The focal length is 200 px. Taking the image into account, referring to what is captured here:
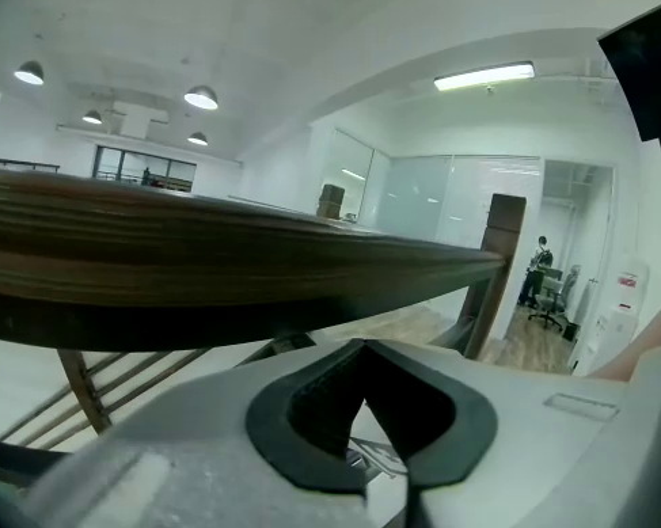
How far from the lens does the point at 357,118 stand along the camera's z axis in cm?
265.1

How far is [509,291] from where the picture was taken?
6.091 ft

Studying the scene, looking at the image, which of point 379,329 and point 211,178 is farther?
point 211,178

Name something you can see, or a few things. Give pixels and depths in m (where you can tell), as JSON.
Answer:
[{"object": "newel post", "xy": [505, 225], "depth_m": 0.623}, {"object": "handrail", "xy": [194, 258]}]

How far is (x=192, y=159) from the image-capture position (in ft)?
16.712

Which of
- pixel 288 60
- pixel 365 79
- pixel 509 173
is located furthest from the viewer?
pixel 288 60

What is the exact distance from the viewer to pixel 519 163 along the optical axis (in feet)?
5.436

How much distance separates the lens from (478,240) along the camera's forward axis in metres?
2.156

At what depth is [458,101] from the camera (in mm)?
2137

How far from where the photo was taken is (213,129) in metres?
4.652

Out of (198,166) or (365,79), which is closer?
(365,79)

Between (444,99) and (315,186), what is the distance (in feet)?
8.242

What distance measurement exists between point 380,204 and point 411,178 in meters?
0.725

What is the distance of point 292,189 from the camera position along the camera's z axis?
270.5 cm

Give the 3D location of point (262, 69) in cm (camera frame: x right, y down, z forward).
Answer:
(-131.3, -332.1, 262.5)

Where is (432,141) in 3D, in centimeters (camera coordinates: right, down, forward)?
(154.8, -188.4, 257.7)

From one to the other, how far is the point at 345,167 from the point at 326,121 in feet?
2.550

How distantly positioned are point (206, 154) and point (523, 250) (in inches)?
292.73
